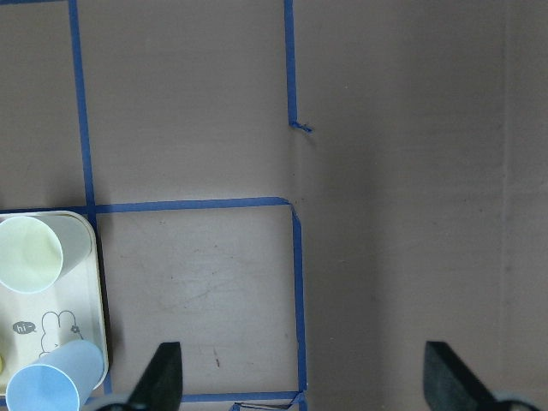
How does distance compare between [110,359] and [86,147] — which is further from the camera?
[110,359]

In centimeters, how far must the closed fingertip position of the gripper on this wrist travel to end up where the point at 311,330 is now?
32.8

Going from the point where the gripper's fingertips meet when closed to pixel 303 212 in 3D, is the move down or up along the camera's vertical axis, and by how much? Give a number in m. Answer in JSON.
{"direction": "up", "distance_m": 0.049}

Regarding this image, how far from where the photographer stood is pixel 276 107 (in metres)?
0.445

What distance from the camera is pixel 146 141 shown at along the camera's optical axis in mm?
452

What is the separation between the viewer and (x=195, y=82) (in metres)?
0.443

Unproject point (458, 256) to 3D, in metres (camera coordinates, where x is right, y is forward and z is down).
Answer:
(0.211, 0.462, 0.060)

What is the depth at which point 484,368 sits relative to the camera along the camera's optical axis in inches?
18.80

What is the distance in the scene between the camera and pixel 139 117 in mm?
449

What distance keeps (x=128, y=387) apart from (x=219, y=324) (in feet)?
0.468

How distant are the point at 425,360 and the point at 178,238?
1.191 feet

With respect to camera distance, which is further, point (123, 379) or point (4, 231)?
point (123, 379)

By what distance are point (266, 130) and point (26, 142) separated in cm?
27.6

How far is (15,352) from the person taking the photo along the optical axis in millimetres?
487

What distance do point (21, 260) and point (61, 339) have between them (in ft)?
0.354

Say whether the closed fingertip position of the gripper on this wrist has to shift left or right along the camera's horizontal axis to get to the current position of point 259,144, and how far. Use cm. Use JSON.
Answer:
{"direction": "left", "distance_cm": 3.3}

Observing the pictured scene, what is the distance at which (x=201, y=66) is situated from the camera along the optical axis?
441 mm

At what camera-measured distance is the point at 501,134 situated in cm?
44.6

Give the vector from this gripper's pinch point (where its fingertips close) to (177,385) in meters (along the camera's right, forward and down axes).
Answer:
(-0.047, -0.021, 0.005)

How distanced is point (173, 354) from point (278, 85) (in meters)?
0.361

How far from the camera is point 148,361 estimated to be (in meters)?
0.483

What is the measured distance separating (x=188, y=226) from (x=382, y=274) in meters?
0.234

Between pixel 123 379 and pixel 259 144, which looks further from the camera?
pixel 123 379

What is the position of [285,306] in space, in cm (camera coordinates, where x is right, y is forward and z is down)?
(0.9, 47.1, 12.0)

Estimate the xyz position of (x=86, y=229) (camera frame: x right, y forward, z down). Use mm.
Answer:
(-222, 461, 29)
